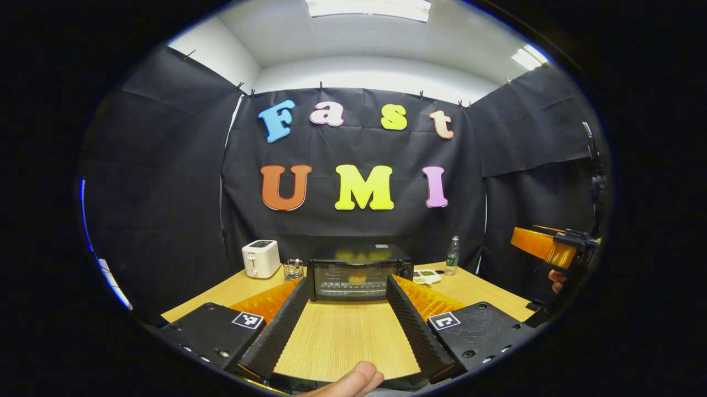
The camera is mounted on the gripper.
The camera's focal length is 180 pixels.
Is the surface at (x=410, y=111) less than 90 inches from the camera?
yes
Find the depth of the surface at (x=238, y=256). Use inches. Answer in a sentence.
In this image, the depth of the surface at (x=238, y=256) is roughly 33.6 inches.
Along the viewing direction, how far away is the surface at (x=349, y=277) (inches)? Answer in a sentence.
The surface at (x=349, y=277) is at a depth of 18.6 inches.
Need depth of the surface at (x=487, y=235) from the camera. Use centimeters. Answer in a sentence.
The surface at (x=487, y=235) is at a depth of 86.1 centimeters.
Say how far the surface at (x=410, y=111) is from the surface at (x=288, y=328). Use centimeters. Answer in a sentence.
The estimated distance from the surface at (x=288, y=328) to the surface at (x=410, y=111) is 130.4 centimeters.
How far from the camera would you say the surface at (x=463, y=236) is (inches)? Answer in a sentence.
From where the picture was taken, the surface at (x=463, y=236) is about 35.8 inches away.
